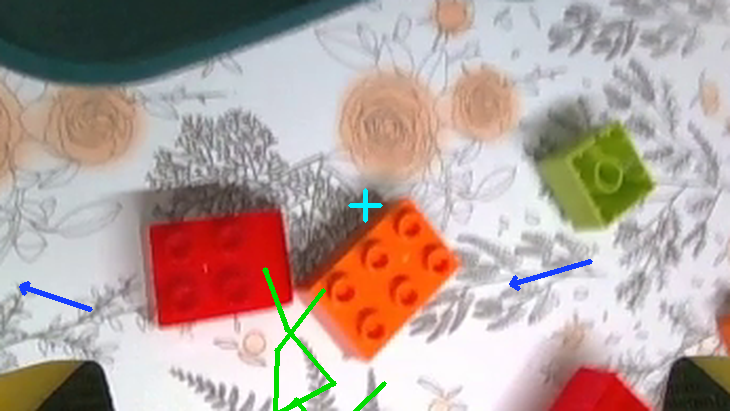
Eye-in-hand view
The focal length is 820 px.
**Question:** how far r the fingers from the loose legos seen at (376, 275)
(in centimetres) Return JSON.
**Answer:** {"value_cm": 18.2}

